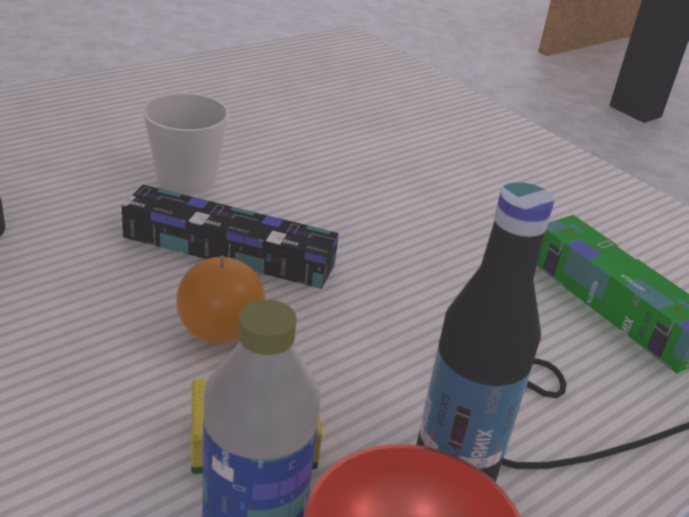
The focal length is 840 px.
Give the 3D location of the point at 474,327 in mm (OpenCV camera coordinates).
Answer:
(76, 41, 496)

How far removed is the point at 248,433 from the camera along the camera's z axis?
0.443 m

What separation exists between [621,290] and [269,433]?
1.373 ft

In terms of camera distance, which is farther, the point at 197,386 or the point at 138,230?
the point at 138,230

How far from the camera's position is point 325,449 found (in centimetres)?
60.5

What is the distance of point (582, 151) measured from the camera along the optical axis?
1.049m

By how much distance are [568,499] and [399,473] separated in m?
0.131

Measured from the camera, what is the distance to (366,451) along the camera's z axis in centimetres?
54.1

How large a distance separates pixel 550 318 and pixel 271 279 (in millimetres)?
255

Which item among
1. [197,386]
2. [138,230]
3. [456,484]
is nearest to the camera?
[456,484]

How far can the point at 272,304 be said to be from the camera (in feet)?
1.468

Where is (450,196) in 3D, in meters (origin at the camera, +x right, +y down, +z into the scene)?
(0.115, -0.067, 0.921)

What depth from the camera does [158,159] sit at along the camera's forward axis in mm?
847

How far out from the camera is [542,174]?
3.238ft

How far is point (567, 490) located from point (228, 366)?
28.6 centimetres

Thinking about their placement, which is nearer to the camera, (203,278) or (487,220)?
(203,278)

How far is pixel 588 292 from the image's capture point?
77.8cm

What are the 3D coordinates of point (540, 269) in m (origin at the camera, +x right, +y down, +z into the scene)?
(0.192, 0.011, 0.824)

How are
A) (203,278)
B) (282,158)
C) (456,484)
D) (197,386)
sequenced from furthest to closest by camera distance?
(282,158) → (203,278) → (197,386) → (456,484)

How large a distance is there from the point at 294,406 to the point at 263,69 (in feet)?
2.578

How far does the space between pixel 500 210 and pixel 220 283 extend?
26.1cm

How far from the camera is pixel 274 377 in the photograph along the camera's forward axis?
1.447ft

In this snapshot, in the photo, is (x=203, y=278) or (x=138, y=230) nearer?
(x=203, y=278)
